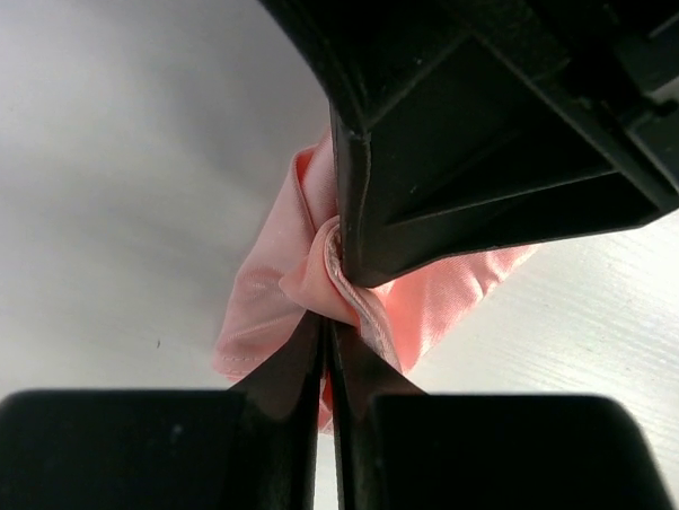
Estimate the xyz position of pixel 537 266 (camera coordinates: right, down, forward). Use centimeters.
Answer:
(6.9, 0.4, 15.6)

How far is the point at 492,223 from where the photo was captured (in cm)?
10.6

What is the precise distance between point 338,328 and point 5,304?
0.390 ft

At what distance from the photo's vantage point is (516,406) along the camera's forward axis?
3.3 cm

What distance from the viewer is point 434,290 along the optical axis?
15.1cm

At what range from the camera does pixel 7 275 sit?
0.146m

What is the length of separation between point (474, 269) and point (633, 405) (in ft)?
0.329

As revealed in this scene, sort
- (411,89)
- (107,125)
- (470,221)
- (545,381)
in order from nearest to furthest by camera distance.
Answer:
(411,89) → (470,221) → (107,125) → (545,381)

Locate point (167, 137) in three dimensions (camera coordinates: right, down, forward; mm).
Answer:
(-52, -36, 133)

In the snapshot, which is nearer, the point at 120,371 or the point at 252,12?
the point at 252,12

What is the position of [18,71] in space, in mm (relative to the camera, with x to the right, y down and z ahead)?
(-91, -52, 125)

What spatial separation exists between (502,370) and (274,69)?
135mm

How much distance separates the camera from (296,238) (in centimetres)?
13.7

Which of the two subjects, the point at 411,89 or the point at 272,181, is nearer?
the point at 411,89

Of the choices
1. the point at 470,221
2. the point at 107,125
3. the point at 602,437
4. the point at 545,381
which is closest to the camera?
the point at 602,437

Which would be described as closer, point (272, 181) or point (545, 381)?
point (272, 181)

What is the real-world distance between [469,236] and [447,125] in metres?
0.044

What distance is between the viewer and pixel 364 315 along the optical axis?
129 millimetres

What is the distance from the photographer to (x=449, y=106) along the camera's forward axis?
6.8 centimetres

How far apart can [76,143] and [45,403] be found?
0.404 feet

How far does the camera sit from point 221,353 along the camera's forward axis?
0.157 meters

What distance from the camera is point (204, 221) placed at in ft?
0.470

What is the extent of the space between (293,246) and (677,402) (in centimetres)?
17.1
